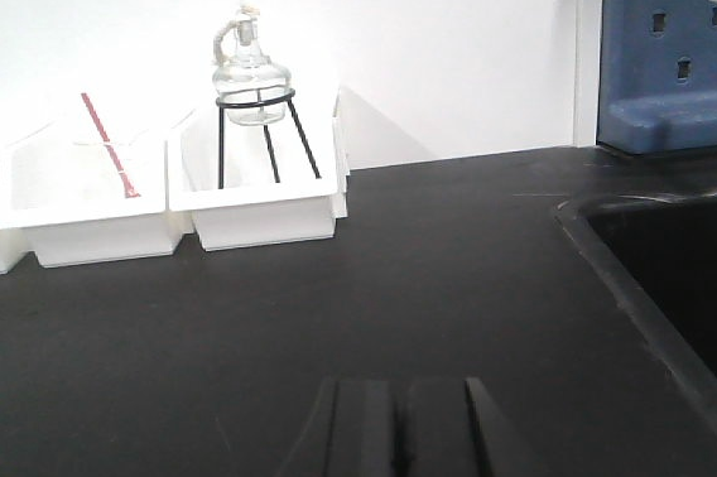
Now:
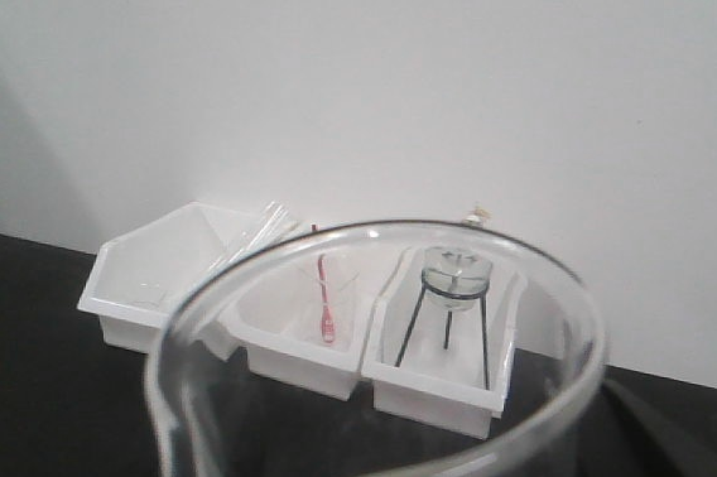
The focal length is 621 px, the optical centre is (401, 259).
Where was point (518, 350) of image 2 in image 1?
[347, 171]
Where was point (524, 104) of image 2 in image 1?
out of view
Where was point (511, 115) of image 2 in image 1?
out of view
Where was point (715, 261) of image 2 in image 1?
[497, 20]
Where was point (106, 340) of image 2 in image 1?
out of view
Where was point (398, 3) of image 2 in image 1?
out of view
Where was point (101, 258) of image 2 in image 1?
out of view
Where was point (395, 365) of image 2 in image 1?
[212, 191]
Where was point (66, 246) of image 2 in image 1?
out of view
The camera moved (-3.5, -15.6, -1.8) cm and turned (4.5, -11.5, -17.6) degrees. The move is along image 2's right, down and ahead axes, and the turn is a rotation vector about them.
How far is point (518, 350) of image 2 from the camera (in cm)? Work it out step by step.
Same point in image 1: (347, 171)
Lens distortion: small
Without the rotation = (347, 171) rotated by (-4.5, 11.5, 17.6) degrees = (492, 226)
Parallax in y = 226 - 350 = -124 px
Pixels from centre = 226 - 259 = -33 px
Depth = (focal length * move down - pixels from centre * move ahead) / parallax = (621 * (-15.6) - (-33) * (-1.8)) / (-124) = (-9687.6 - 59.4) / (-124) = -9747 / (-124) = 78.6 cm
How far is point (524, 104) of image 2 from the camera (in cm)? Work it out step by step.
Same point in image 1: out of view, so can't triangulate
Depth ~ 71.3 cm
